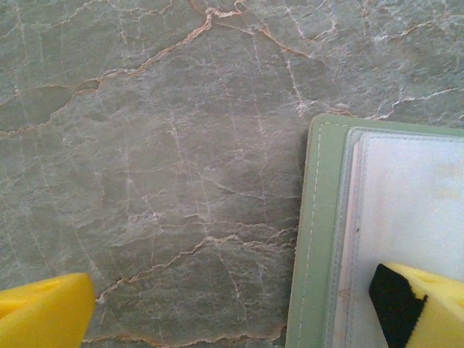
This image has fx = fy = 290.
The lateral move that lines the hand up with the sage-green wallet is 29 mm to the right.
